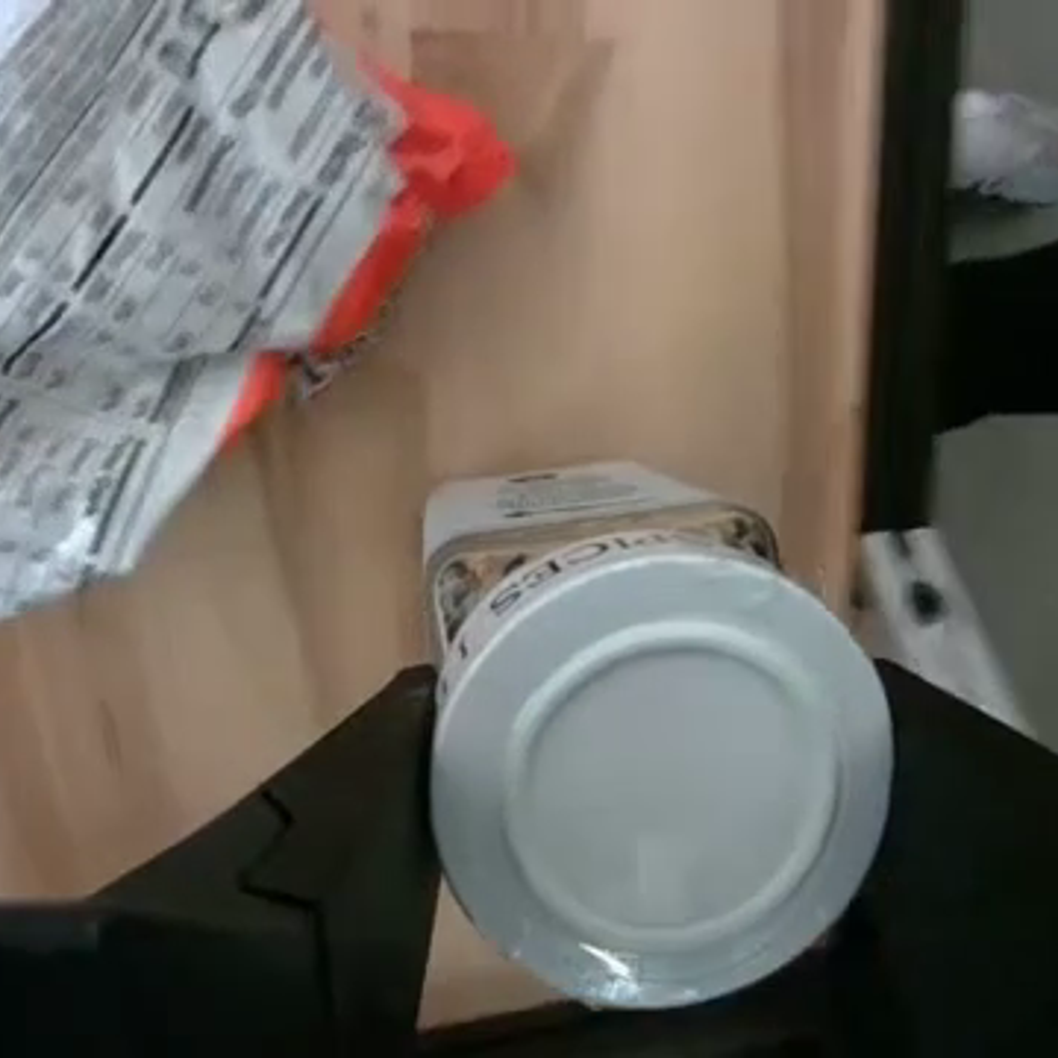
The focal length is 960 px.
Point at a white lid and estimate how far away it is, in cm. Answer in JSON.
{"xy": [665, 750], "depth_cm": 8.8}
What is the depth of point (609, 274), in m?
0.190
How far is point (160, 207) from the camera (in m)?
0.132
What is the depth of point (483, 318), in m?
0.185
